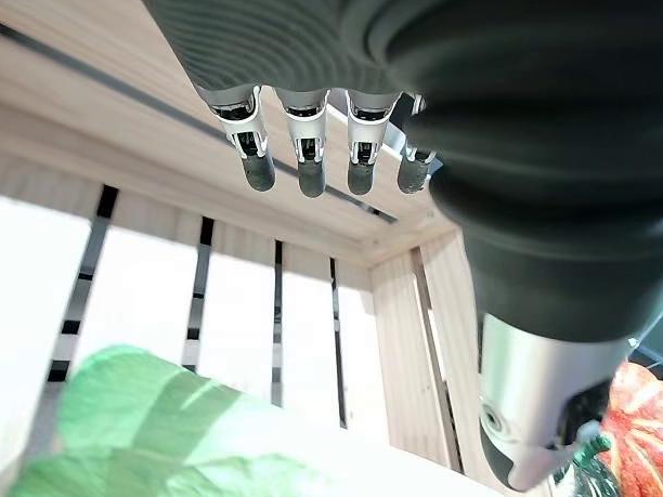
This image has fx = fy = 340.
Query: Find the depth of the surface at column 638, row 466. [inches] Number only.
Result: 16.3
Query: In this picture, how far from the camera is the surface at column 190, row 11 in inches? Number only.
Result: 2.7
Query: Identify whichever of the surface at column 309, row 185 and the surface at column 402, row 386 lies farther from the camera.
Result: surface at column 402, row 386
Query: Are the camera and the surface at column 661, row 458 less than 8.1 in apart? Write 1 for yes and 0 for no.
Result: 0
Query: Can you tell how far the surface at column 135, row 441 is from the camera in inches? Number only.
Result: 8.6
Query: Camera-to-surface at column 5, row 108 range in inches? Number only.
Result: 9.4
